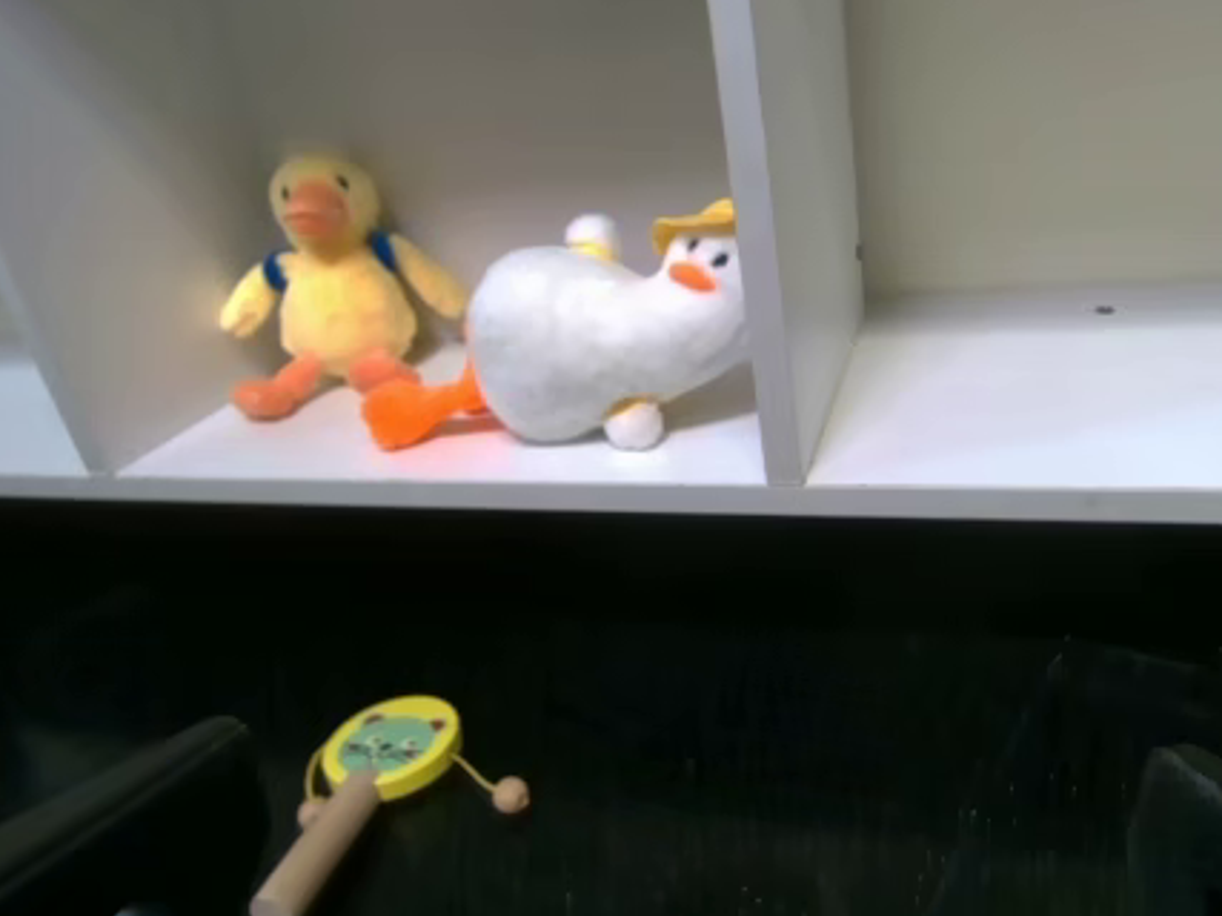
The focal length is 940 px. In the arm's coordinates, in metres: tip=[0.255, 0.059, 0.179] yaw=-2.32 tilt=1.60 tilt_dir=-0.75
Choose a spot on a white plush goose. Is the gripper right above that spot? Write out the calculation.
White plush goose: pixel (605, 339)
Spot straight below the gripper: below the picture
Gap right in the picture ~ -0.050 m
Gap up in the picture ~ 0.254 m
Picture right, in the arm's axes = (cos(yaw), sin(yaw)) = (cos(-2.32), sin(-2.32)) = (-0.681, -0.732)
Picture up, in the arm's axes = (-sin(yaw), cos(yaw)) = (0.732, -0.681)
Move = gap right * picture right + gap up * picture up = -0.050 * (-0.681, -0.732) + 0.254 * (0.732, -0.681) = (0.220, -0.136) m
New position = tip + move = (0.255, 0.059) + (0.220, -0.136) = (0.475, -0.077) m
Distance to move = sqrt(0.220**2 + (-0.136)**2) = 0.259 m
Lined up (within 0.02 m)? 0.259 >= 0.02, so no
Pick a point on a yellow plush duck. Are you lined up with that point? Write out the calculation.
Yellow plush duck: pixel (319, 287)
Spot straight below the gripper: below the picture
Gap right in the picture ~ -0.205 m
Gap up in the picture ~ 0.365 m
Picture right, in the arm's axes = (cos(yaw), sin(yaw)) = (cos(-2.32), sin(-2.32)) = (-0.681, -0.732)
Picture up, in the arm's axes = (-sin(yaw), cos(yaw)) = (0.732, -0.681)
Move = gap right * picture right + gap up * picture up = -0.205 * (-0.681, -0.732) + 0.365 * (0.732, -0.681) = (0.407, -0.099) m
New position = tip + move = (0.255, 0.059) + (0.407, -0.099) = (0.662, -0.040) m
Distance to move = sqrt(0.407**2 + (-0.099)**2) = 0.419 m
Lined up (within 0.02 m)? 0.419 >= 0.02, so no
